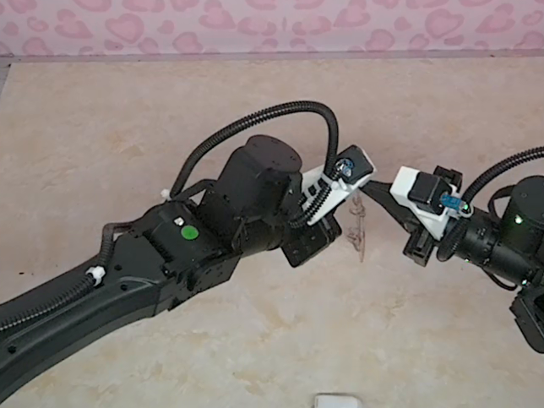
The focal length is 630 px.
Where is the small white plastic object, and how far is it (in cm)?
(331, 406), 81.0 cm
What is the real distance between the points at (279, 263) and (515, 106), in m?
0.537
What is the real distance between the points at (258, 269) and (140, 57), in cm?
51.5
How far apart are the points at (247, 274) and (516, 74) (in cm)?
65.4
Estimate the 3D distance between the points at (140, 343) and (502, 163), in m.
0.569
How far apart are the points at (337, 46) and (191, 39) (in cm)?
28.8
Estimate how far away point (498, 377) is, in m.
0.853
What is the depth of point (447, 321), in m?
0.902
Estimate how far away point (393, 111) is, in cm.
114.4
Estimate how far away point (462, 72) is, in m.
1.210
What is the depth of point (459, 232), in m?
0.653
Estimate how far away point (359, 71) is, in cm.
120.7
